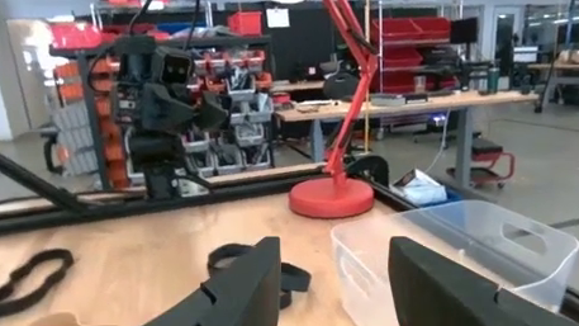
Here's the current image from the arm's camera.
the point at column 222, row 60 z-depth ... 2.26 m
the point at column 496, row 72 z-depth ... 2.94 m
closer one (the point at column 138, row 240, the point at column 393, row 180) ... The point at column 138, row 240
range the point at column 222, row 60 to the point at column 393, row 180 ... 1.75 m
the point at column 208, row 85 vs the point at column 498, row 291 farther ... The point at column 208, row 85
